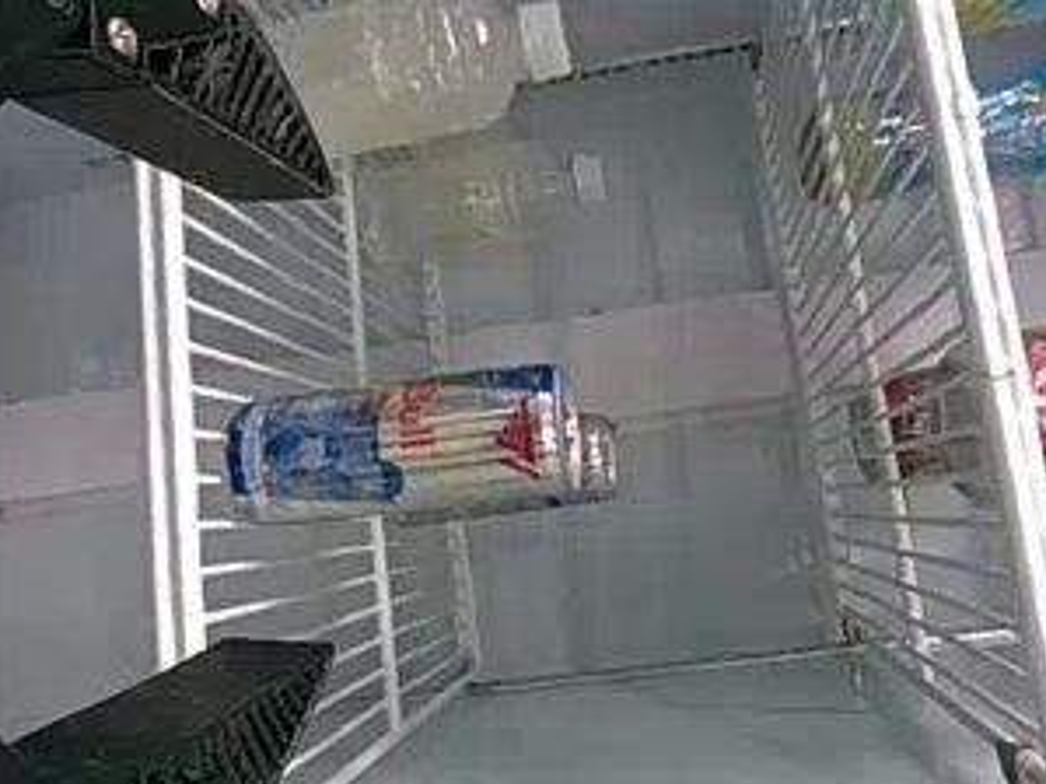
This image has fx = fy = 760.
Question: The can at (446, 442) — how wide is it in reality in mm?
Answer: It's about 49 mm across.

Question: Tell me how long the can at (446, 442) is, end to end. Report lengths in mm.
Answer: It measures roughly 134 mm.

